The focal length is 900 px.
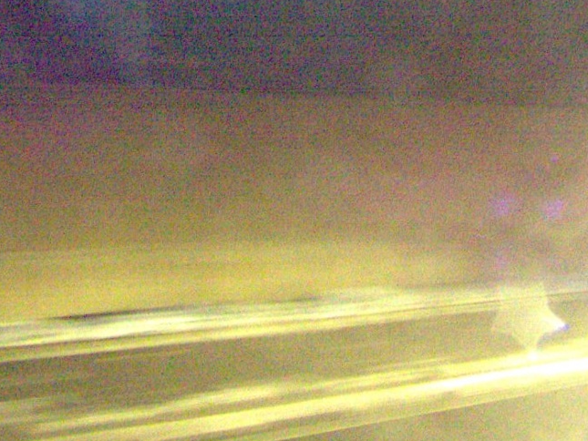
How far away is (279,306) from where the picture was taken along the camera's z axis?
7405mm

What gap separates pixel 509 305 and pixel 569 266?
201 cm

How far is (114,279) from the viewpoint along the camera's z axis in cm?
702

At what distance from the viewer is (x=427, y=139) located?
8.55 m

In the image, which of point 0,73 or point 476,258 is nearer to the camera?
point 0,73

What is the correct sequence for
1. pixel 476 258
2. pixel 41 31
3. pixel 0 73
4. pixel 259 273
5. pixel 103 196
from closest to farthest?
pixel 0 73 < pixel 103 196 < pixel 259 273 < pixel 476 258 < pixel 41 31

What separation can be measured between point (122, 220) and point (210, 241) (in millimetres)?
791

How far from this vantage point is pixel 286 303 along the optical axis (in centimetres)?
746

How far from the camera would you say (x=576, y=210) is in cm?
1001

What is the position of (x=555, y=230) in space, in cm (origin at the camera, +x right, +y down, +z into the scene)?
(280, 9, 978)

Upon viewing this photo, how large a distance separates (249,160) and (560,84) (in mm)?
11646

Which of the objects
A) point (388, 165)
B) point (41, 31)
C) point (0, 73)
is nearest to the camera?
point (0, 73)

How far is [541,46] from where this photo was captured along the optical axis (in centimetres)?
1671

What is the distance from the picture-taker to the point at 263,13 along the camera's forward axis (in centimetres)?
2061

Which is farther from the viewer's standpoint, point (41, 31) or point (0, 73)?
point (41, 31)

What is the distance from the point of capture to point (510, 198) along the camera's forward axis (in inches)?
368

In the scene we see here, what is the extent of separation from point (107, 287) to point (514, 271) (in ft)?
14.5

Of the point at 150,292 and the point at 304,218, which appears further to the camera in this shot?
the point at 304,218

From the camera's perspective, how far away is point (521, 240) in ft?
31.3

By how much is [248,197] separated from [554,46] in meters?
11.4

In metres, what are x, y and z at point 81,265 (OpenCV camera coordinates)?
(-1.63, 0.33, 6.88)

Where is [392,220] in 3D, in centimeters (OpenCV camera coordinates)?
(91, 0, 840)

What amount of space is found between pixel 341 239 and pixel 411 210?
83 centimetres
